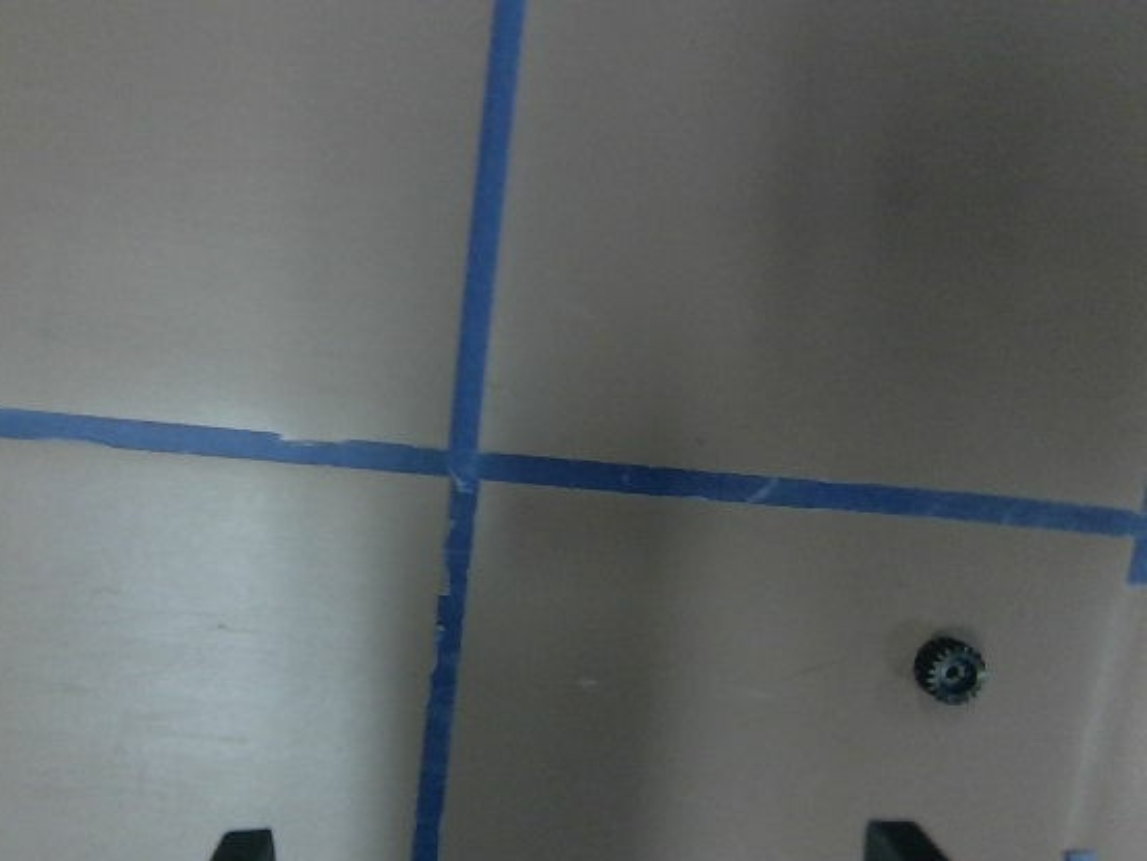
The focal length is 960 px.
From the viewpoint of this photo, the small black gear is 337 millimeters away.
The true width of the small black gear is 24 millimeters.
